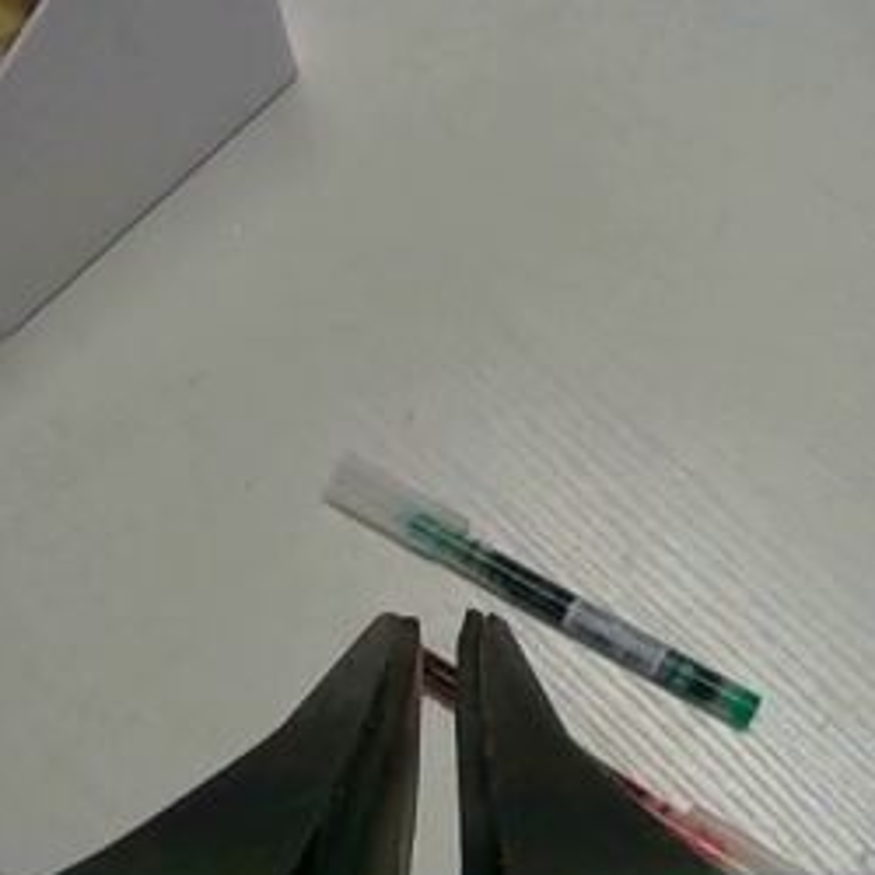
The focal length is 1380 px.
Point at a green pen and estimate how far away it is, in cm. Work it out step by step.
Position in the image: (362, 491)
Opposite edges: (337, 477), (754, 713)
Span in the image = sqrt((754 - 337)^2 + (713 - 477)^2) = 479 px
Physical span ≈ 14.0 cm
Depth = focal length * physical span / span in the image = 1380 * 14.0 / 479 = 40.3 cm
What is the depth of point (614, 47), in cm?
46.4
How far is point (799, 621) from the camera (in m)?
0.388
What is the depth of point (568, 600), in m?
0.390
